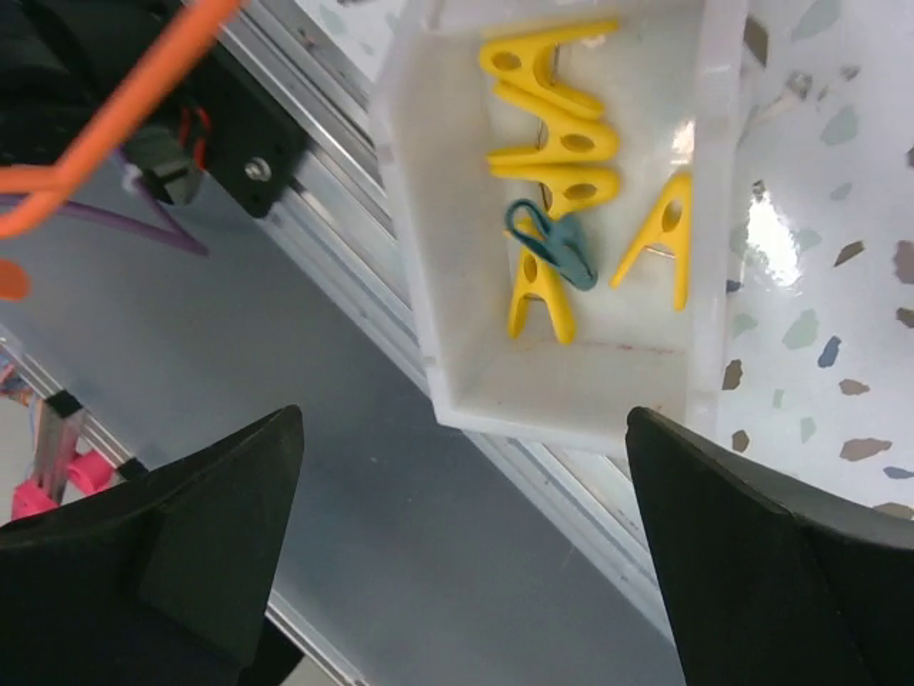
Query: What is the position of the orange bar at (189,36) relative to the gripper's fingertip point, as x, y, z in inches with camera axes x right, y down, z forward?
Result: (-2.4, -3.4, -1.1)
